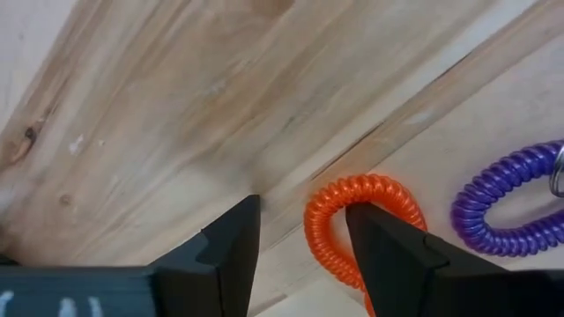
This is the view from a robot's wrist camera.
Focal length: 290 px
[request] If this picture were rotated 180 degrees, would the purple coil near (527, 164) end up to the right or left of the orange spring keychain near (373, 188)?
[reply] left
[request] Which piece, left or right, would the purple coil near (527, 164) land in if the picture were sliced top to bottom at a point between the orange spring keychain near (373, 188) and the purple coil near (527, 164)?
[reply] right
